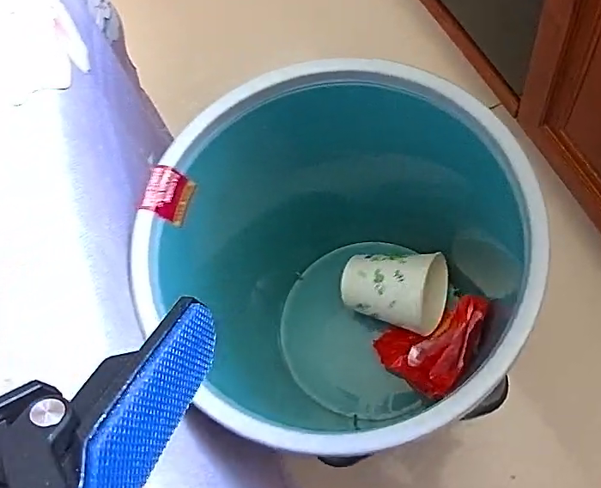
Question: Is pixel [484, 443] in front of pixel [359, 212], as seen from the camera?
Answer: no

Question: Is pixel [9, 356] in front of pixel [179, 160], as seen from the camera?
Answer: yes

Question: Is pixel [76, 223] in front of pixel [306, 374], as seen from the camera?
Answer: yes

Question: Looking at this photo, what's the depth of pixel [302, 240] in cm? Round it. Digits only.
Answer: 50

